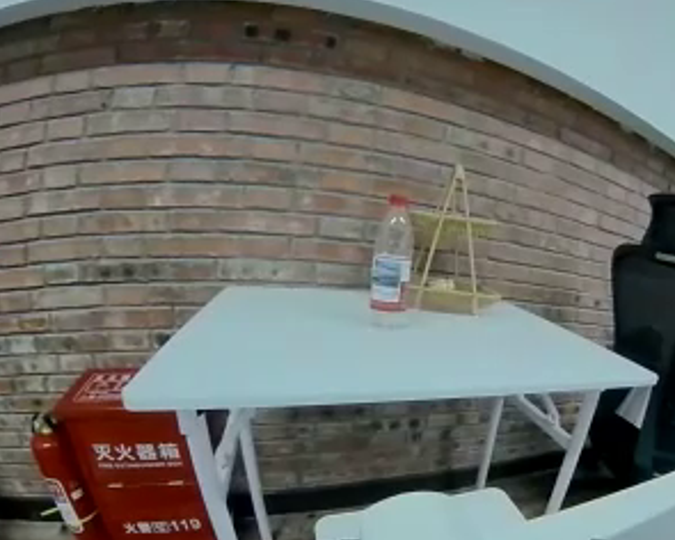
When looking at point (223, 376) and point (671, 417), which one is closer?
point (223, 376)

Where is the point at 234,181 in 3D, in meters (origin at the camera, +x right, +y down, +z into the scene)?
(-0.249, -0.213, 0.904)

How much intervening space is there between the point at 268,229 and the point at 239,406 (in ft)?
2.022

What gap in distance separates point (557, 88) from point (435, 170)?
44.6 centimetres

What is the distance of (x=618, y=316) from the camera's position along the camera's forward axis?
837 mm

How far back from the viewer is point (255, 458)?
2.792 feet

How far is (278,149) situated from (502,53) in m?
0.600

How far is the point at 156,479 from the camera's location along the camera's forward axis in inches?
30.35

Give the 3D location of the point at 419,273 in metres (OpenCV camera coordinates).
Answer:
(0.219, 0.004, 0.950)

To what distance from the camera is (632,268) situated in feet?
2.522

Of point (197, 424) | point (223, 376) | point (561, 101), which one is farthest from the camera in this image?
point (561, 101)

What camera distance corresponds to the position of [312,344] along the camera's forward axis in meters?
0.513

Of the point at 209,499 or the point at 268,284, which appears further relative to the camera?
the point at 268,284

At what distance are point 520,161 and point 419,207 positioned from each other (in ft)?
1.121

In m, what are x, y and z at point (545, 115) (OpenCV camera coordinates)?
(0.574, -0.508, 0.931)

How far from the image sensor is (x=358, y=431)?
3.312 ft

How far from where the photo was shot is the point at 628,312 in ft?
2.584

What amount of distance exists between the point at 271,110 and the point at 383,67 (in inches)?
11.45

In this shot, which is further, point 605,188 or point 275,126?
point 605,188

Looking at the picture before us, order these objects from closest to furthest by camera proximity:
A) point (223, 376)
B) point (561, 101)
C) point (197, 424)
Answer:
1. point (223, 376)
2. point (197, 424)
3. point (561, 101)

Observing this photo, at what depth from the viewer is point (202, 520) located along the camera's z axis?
797 millimetres

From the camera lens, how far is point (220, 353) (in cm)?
47.2

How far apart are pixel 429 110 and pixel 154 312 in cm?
85.7
